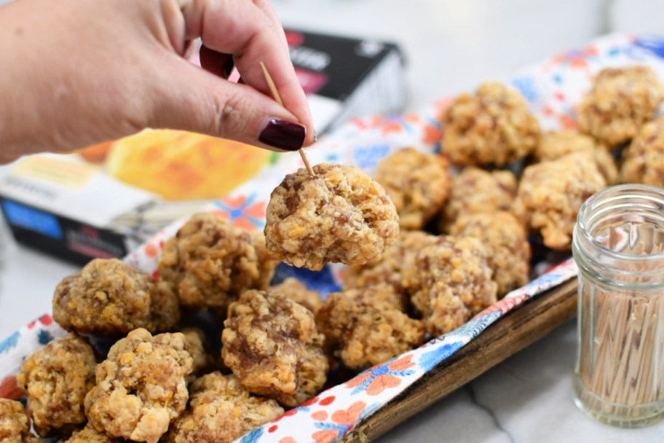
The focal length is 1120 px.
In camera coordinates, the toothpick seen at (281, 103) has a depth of 36.5 cm.
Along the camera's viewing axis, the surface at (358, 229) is 36.9 cm out.
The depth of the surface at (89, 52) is 33.5 cm.
